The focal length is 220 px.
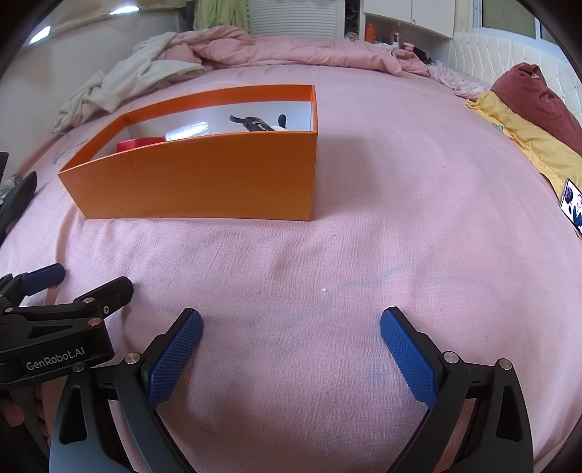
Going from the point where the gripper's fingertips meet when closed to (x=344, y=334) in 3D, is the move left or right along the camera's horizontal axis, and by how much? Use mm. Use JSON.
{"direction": "right", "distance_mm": 27}

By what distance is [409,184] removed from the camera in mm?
174

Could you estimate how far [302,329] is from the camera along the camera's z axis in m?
0.105

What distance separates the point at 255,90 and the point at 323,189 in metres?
0.134

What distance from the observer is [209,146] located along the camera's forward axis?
0.112 m

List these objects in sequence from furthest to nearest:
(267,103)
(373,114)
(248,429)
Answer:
(373,114) > (267,103) > (248,429)

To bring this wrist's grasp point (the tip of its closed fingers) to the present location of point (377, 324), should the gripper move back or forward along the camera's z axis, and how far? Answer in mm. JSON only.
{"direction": "back", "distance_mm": 26}

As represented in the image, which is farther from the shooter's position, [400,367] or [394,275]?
[394,275]

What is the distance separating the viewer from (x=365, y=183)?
0.175 metres

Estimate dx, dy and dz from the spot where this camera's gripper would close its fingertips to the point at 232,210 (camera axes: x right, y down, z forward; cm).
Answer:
(-4.1, -6.1, 2.2)

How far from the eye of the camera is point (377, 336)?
3.92 inches

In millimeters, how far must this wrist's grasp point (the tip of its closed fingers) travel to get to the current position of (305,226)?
54

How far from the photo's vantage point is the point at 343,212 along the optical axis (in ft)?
0.506

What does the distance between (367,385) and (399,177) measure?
0.174m

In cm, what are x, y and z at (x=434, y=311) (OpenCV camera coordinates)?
(8.3, 3.8, 10.2)

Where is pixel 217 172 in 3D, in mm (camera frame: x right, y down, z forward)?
(-44, -44, 127)

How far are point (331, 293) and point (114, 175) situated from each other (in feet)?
0.582

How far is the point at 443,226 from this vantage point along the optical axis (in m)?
0.141

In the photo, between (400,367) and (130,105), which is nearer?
(400,367)

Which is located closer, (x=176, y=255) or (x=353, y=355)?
(x=353, y=355)

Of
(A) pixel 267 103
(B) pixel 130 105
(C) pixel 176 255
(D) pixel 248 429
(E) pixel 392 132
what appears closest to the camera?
(D) pixel 248 429

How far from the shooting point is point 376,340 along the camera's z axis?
9.8 cm

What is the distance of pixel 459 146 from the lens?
9.33 inches

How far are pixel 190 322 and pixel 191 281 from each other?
3.8cm

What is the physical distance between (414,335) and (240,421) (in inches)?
3.40

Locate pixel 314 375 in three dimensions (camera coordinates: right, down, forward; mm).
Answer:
(12, 61, 90)

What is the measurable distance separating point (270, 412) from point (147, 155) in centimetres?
16.2
